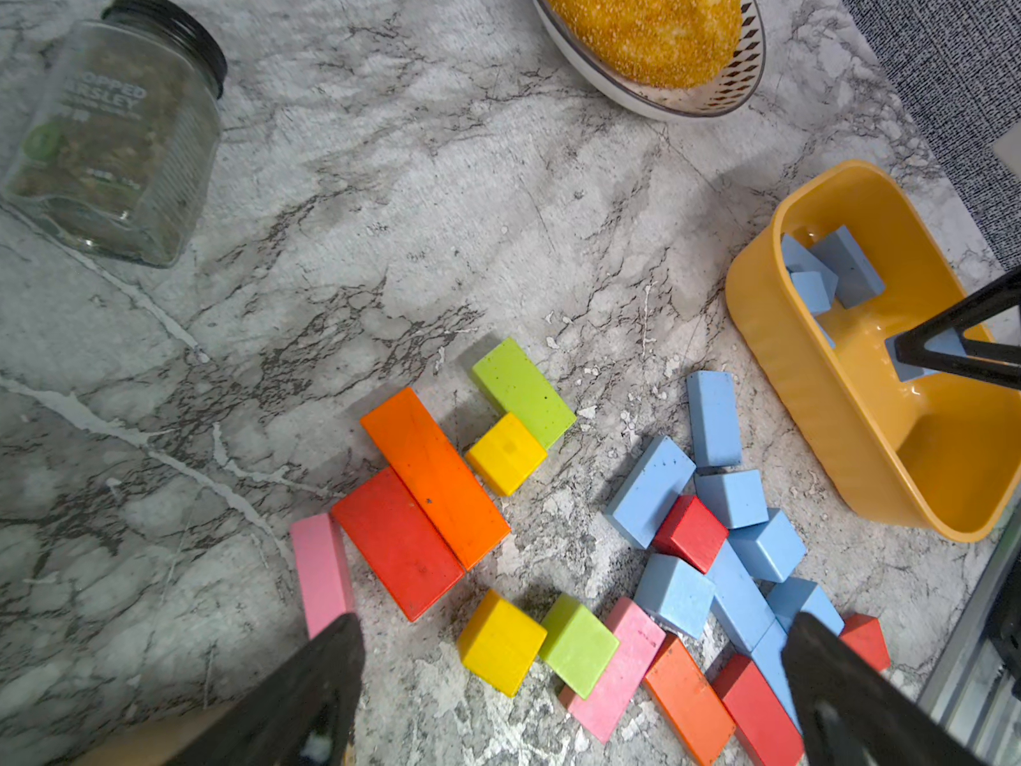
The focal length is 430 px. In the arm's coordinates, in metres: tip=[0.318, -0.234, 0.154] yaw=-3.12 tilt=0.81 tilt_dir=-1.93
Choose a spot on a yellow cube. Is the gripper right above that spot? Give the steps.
Yellow cube: at (500, 639)
Where the gripper would land: (473, 568)
Error right in the picture ≈ 0.011 m
Error up in the picture ≈ -0.027 m
Picture right, in the arm's axes = (cos(yaw), sin(yaw)) = (cos(-3.12), sin(-3.12)) = (-1.000, -0.022)
Picture up, in the arm's axes = (-sin(yaw), cos(yaw)) = (0.022, -1.000)
Move = error right × picture right + error up × picture up = 0.011 × (-1.000, -0.022) + (-0.027) × (0.022, -1.000) = (-0.012, 0.027) m
Target = tip + move = (0.318, -0.234) + (-0.012, 0.027) = (0.306, -0.207) m
Distance to move = √((-0.012)² + 0.027²) = 0.030 m
Lined up (within 0.02 m)? 0.030 ≥ 0.02, so no
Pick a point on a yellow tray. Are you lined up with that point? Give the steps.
Yellow tray: at (921, 448)
Where the gripper would land: (473, 568)
Error right in the picture ≈ 0.360 m
Error up in the picture ≈ 0.071 m
Picture right, in the arm's axes = (cos(yaw), sin(yaw)) = (cos(-3.12), sin(-3.12)) = (-1.000, -0.022)
Picture up, in the arm's axes = (-sin(yaw), cos(yaw)) = (0.022, -1.000)
Move = error right × picture right + error up × picture up = 0.360 × (-1.000, -0.022) + 0.071 × (0.022, -1.000) = (-0.358, -0.079) m
Target = tip + move = (0.318, -0.234) + (-0.358, -0.079) = (-0.040, -0.313) m
Distance to move = √((-0.358)² + (-0.079)²) = 0.367 m
Lined up (within 0.02 m)? 0.367 ≥ 0.02, so no
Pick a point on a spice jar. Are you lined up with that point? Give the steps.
Spice jar: at (113, 163)
Where the gripper would land: (473, 568)
Error right in the picture ≈ -0.153 m
Error up in the picture ≈ 0.149 m
Picture right, in the arm's axes = (cos(yaw), sin(yaw)) = (cos(-3.12), sin(-3.12)) = (-1.000, -0.022)
Picture up, in the arm's axes = (-sin(yaw), cos(yaw)) = (0.022, -1.000)
Move = error right × picture right + error up × picture up = -0.153 × (-1.000, -0.022) + 0.149 × (0.022, -1.000) = (0.156, -0.146) m
Target = tip + move = (0.318, -0.234) + (0.156, -0.146) = (0.474, -0.380) m
Distance to move = √(0.156² + (-0.146)²) = 0.214 m
Lined up (within 0.02 m)? 0.214 ≥ 0.02, so no
